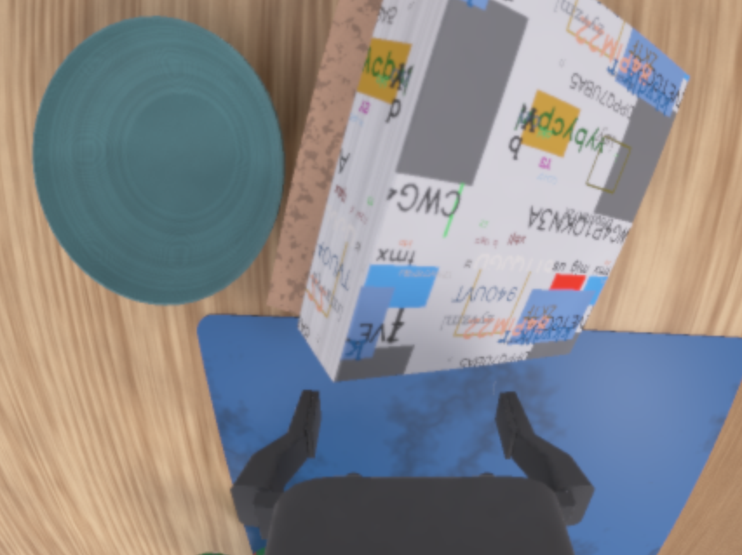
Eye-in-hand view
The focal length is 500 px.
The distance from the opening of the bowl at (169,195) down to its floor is 28 millimetres.
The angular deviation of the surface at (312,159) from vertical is 90°.
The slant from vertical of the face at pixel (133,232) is 53°.
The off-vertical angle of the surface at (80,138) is 48°.
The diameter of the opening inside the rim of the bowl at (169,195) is 98 millimetres.
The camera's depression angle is 67°.
